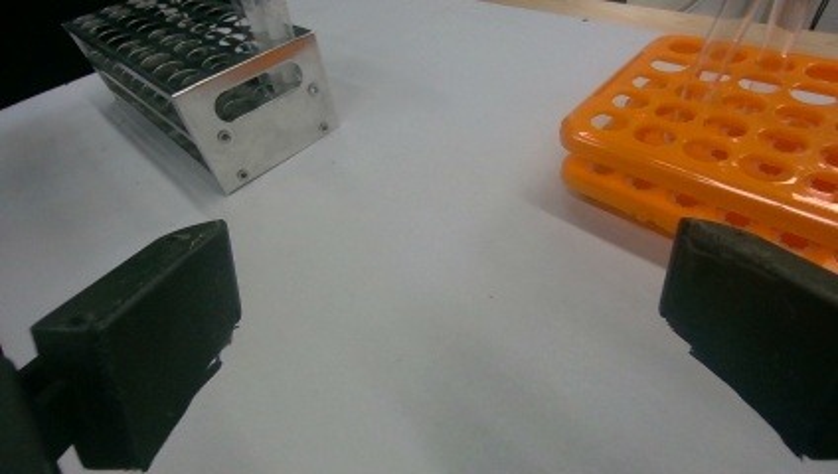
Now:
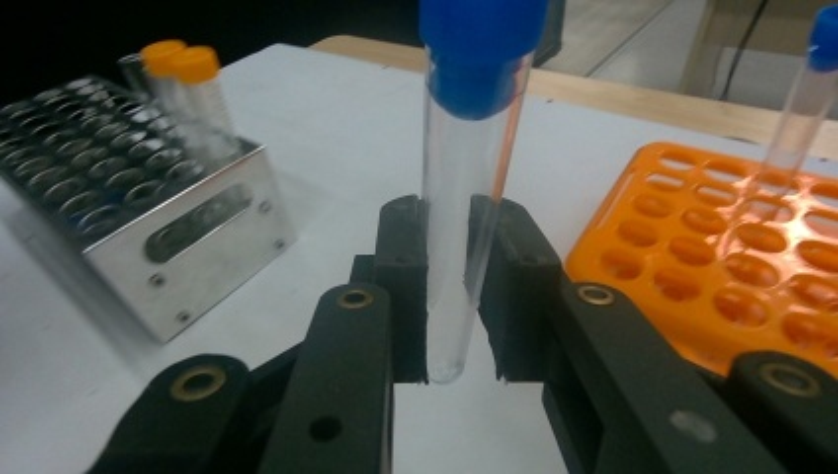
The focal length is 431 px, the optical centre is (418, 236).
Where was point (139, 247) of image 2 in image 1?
[212, 103]
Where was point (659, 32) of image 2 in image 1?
out of view
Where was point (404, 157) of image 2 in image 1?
[439, 65]
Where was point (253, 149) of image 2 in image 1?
[306, 32]
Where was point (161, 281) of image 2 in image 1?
[226, 137]
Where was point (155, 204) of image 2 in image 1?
[225, 67]
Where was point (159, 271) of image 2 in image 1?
[225, 128]
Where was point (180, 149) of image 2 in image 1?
[246, 33]
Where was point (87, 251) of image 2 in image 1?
[173, 97]
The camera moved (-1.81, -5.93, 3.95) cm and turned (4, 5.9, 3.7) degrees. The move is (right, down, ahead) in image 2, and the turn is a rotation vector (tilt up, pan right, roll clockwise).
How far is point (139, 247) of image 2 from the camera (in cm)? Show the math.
In image 1: (212, 103)
Lens distortion: small
With the camera's turn undone = (212, 103) rotated by (-4, -5.9, -3.7) degrees = (151, 144)
Disparity in y = 144 - 247 = -103 px
Pixels from centre = 144 - 236 = -92 px
Depth = (focal length · move down - pixels from centre · move ahead) / disparity = (431 · (-5.93) - (-92) · 3.95) / (-103) = (-2555.83 - (-363.4)) / (-103) = -2192.43 / (-103) = 21.3 cm
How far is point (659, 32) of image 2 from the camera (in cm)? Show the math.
In image 1: out of view, so can't triangulate
Depth ≈ 223.9 cm
